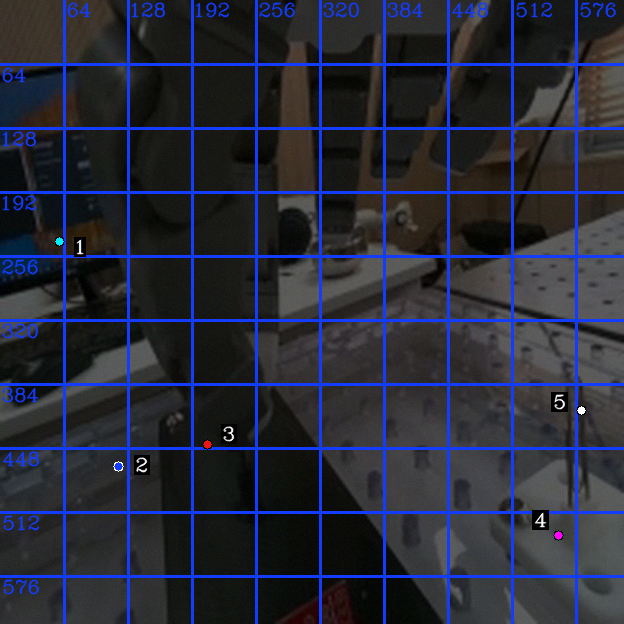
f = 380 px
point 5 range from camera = 5 inches
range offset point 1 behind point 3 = 24 inches
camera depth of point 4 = 5 inches
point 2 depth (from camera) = 8 inches
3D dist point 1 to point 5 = 37 inches
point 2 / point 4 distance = 8 inches
